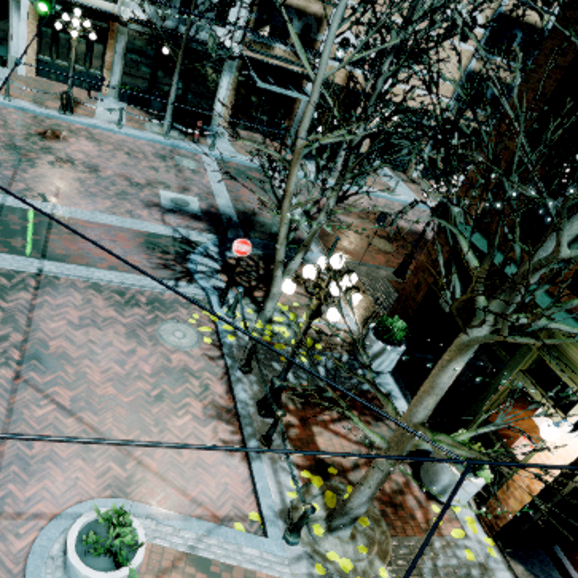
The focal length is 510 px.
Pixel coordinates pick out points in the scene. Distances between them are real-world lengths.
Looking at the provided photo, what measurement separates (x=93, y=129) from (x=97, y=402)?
1505cm

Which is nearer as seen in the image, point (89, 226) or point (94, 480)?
point (94, 480)

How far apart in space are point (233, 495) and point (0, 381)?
4.63 metres

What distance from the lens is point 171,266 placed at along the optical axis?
45.6ft

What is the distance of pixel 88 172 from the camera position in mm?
17101

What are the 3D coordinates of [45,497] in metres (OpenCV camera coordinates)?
(-3.68, 3.15, 7.03)

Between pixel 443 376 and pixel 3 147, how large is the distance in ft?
53.0

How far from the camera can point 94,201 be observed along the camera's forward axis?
15.5 meters

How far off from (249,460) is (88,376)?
11.5 ft

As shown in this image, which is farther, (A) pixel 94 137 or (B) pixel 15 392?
(A) pixel 94 137

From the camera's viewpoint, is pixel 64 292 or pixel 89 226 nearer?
pixel 64 292

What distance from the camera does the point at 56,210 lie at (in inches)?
560

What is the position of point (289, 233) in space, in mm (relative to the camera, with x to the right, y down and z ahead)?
(-72, -1208, 12010)

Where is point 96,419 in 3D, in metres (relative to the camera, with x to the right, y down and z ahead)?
(-3.47, 2.36, 8.60)

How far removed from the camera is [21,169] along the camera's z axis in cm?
1562

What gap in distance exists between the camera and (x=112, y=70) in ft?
78.7

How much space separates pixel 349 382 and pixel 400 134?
549 centimetres

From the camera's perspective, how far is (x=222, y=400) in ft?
33.5

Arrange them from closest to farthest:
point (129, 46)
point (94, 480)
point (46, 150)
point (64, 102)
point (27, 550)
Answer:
point (27, 550) → point (94, 480) → point (46, 150) → point (64, 102) → point (129, 46)

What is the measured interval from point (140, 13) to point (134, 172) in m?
9.04

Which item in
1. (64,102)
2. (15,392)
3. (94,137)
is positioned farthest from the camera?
(64,102)

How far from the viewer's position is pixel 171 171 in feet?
64.9

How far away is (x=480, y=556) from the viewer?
29.7ft
